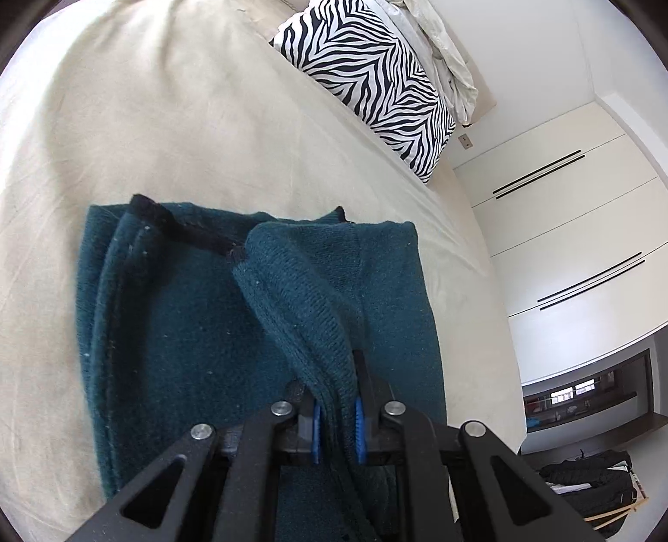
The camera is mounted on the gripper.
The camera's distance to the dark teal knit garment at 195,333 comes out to 11.2 cm.
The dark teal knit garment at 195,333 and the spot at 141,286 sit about 3.5 cm from each other.
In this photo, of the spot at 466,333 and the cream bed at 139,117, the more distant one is the spot at 466,333.
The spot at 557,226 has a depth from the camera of 134.6 cm.
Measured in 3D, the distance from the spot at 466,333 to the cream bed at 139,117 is 57.8 cm.
